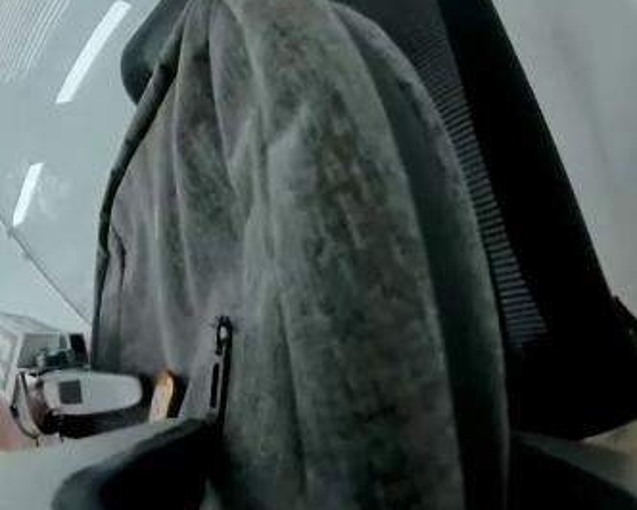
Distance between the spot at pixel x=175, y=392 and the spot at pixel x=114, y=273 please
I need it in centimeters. 15 cm
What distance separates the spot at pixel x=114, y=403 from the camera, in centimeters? 18 cm
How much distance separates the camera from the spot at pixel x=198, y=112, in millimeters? 147 mm
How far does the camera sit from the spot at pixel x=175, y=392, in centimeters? 15 cm
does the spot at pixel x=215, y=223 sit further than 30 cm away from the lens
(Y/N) N
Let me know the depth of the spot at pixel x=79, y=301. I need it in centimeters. 80 cm
